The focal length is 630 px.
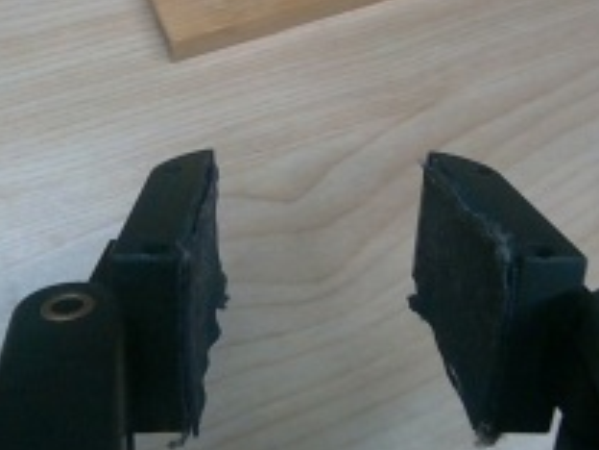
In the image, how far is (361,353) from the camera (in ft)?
0.544

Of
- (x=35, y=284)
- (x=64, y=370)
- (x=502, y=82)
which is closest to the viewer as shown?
(x=64, y=370)

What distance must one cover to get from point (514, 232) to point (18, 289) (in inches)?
5.19

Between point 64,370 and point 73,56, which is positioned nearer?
point 64,370

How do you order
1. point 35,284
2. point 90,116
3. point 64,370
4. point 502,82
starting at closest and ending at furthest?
point 64,370, point 35,284, point 90,116, point 502,82

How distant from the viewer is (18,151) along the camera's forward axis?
0.180 m

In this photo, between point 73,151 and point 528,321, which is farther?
point 73,151

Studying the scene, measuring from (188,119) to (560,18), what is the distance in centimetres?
13.7

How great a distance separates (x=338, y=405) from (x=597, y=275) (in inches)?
3.28

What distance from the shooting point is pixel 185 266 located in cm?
7.6

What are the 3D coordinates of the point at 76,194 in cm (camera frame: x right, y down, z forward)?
(-6.4, -0.9, 17.6)

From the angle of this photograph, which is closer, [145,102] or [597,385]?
[597,385]

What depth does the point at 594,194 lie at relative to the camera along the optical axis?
193mm

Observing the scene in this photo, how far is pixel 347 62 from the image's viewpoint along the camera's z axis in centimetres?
20.6

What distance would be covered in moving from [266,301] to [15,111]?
3.83 inches

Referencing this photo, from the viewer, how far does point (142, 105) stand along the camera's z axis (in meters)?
0.191

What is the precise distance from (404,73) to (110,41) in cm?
9.8

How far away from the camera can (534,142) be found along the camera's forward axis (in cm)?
19.9

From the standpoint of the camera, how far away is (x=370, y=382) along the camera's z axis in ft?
0.535

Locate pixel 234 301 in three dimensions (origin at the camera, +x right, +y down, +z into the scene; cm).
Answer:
(-1.8, 2.0, 16.8)

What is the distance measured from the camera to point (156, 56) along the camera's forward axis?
199 millimetres

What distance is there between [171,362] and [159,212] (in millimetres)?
20

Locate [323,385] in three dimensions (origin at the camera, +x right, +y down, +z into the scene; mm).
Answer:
(6, 40, 161)
